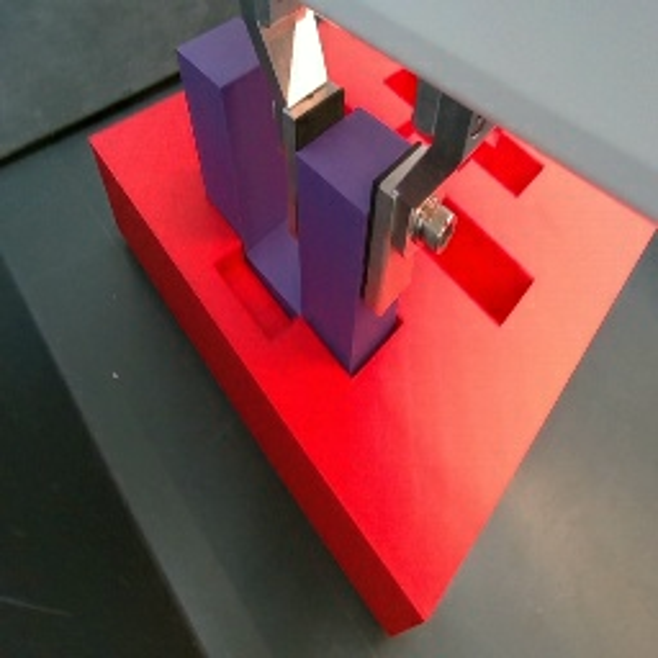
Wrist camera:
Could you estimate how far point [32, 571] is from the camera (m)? Approx. 0.113 m
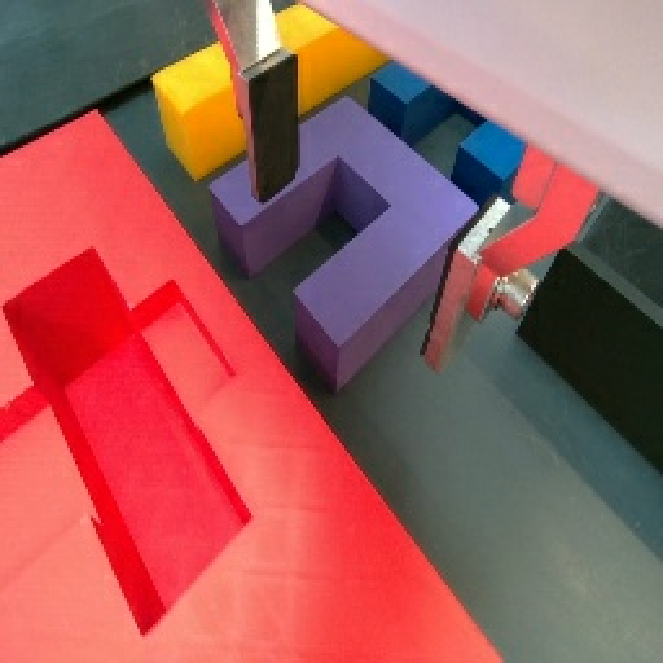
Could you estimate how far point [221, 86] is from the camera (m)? Approx. 0.236 m
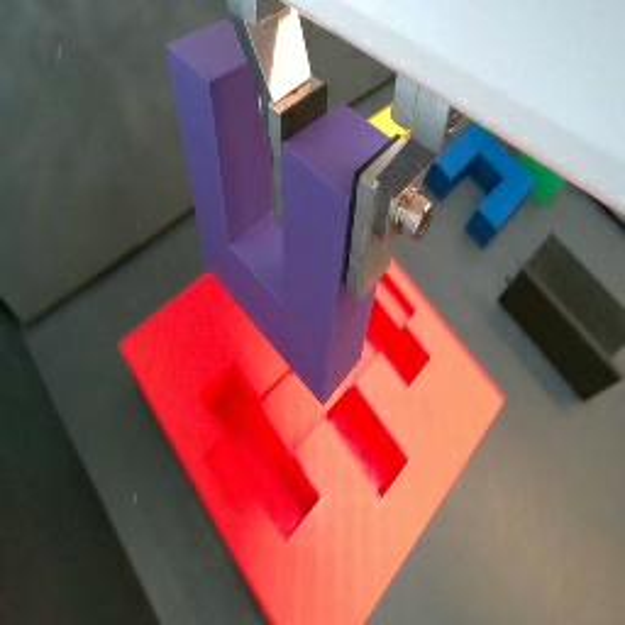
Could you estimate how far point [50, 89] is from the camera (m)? Approx. 0.321 m
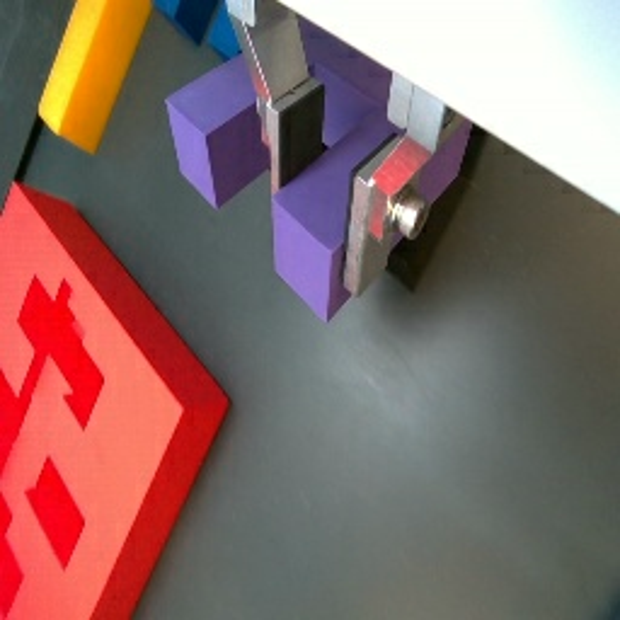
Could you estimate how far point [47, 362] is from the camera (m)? Approx. 0.299 m
